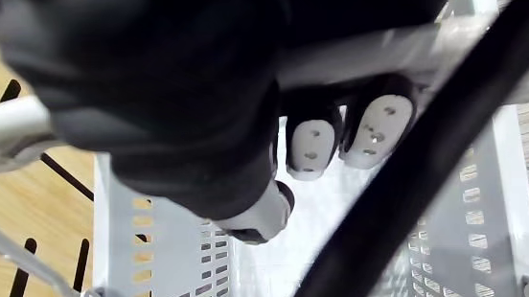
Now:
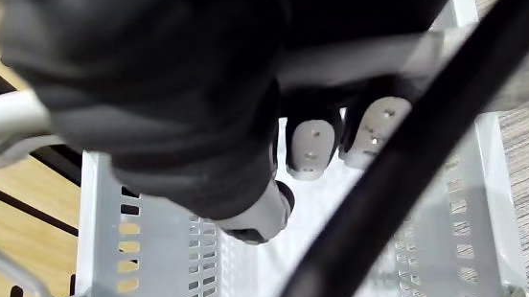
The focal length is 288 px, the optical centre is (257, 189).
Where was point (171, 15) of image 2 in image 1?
on the gripper
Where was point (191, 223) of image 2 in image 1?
hidden
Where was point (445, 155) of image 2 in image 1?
on the gripper
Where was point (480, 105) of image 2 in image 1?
on the gripper
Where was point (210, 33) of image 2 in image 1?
on the gripper
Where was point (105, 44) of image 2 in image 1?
on the gripper
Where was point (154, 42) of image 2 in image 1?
on the gripper
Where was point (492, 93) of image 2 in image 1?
on the gripper
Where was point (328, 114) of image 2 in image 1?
on the gripper
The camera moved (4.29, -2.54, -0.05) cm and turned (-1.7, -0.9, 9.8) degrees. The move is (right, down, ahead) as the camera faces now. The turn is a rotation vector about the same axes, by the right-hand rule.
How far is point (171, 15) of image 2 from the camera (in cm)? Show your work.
In image 1: it moves with the camera, so can't triangulate
Depth by eye ≈ 4.4 cm
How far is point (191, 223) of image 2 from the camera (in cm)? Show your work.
In image 1: hidden, so can't triangulate
Depth by eye ≈ 33.2 cm
